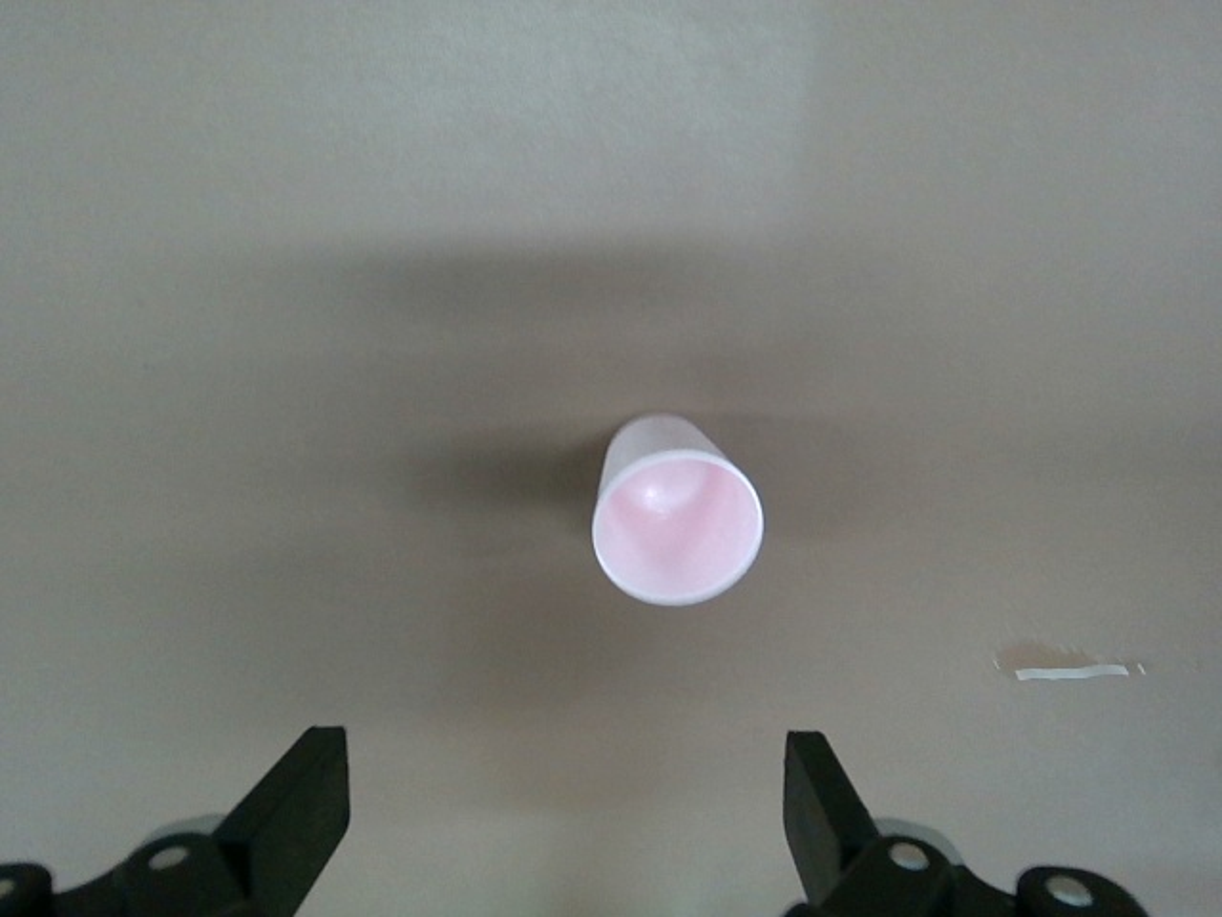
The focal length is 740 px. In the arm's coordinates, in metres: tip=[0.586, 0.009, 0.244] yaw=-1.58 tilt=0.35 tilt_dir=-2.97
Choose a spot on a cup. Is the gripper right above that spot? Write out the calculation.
Cup: pixel (663, 501)
Going straight down, the gripper lands at: (565, 391)
Offset right in the picture ≈ 0.051 m
Offset up in the picture ≈ -0.063 m
Picture right, in the arm's axes = (cos(yaw), sin(yaw)) = (cos(-1.58), sin(-1.58)) = (-0.009, -1.000)
Picture up, in the arm's axes = (-sin(yaw), cos(yaw)) = (1.000, -0.009)
Move = offset right × picture right + offset up × picture up = 0.051 × (-0.009, -1.000) + (-0.063) × (1.000, -0.009) = (-0.063, -0.050) m
Target = tip + move = (0.586, 0.009) + (-0.063, -0.050) = (0.523, -0.041) m
Distance to move = √((-0.063)² + (-0.050)²) = 0.080 m
Lined up (within 0.02 m)? 0.080 ≥ 0.02, so no
